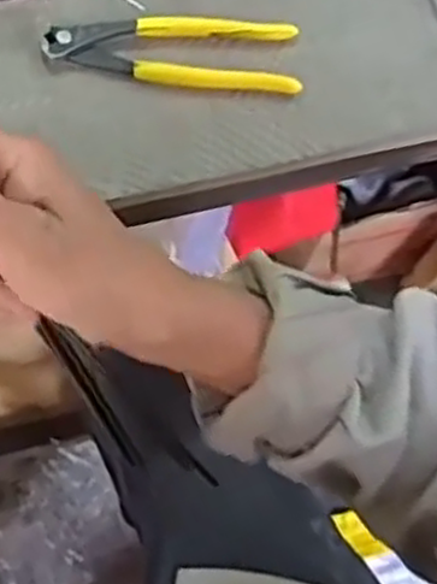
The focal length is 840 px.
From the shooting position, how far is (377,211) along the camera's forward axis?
119.5 cm

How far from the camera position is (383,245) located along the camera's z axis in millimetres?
1318

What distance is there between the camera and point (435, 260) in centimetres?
125.5

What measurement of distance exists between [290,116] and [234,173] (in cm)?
6.0

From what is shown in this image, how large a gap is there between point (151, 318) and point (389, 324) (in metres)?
0.118

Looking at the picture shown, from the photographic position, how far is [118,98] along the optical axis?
51.8 centimetres

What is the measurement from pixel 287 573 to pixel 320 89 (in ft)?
1.076

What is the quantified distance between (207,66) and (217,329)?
266mm

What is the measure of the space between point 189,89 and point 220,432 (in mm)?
246

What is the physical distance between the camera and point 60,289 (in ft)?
0.979

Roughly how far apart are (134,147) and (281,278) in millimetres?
182

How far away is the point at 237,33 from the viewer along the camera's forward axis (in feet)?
1.795

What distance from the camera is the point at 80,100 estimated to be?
51.1 cm

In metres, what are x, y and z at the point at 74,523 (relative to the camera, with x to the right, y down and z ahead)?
(-0.202, 0.313, 1.203)

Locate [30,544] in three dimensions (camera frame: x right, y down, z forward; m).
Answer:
(-0.259, 0.339, 1.186)

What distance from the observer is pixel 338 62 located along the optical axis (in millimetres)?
556

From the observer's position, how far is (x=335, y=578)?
623 mm

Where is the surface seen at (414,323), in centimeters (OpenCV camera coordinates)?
(8.2, 1.1, 38.1)
